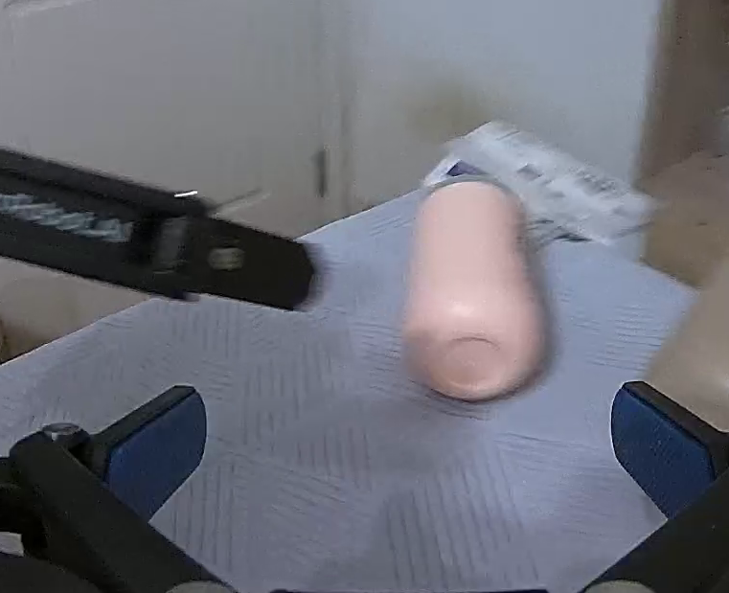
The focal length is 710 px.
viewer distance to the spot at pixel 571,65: 42 inches
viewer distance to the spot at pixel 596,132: 43 inches
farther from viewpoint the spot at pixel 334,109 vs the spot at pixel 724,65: the spot at pixel 334,109
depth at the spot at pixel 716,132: 29 inches
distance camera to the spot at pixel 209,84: 49 inches
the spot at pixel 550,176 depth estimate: 37 inches
